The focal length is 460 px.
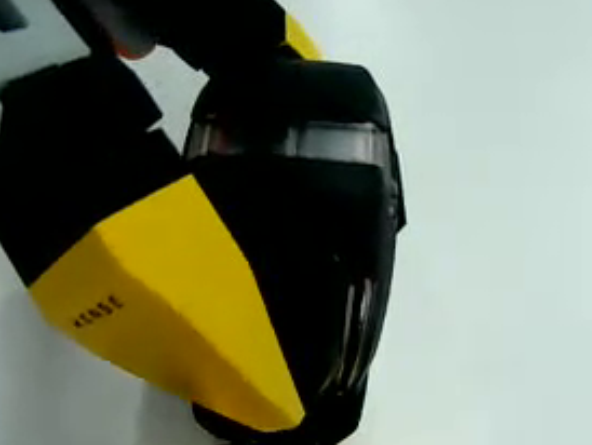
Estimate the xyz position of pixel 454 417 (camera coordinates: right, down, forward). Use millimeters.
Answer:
(51, 61, 130)

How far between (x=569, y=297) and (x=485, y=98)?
0.386ft

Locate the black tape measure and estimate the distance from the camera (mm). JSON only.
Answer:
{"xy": [314, 212], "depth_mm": 77}

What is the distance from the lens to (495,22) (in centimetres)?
28.1

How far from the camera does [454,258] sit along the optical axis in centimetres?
16.5

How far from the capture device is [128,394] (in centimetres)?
13.2

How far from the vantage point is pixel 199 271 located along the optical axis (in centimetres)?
6.3

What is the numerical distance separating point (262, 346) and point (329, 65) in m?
0.056

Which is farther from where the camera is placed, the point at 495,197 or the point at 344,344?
the point at 495,197

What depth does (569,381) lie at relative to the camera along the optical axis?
0.444 ft

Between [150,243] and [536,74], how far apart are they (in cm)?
26.8

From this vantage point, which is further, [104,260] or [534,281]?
[534,281]

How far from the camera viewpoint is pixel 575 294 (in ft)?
0.512

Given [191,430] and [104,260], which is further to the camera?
[191,430]

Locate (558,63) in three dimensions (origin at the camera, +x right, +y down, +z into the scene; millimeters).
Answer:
(174, -104, 255)

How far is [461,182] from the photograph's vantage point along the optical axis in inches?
7.39

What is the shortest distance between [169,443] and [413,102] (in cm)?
18.6

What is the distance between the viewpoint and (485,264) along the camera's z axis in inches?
6.44
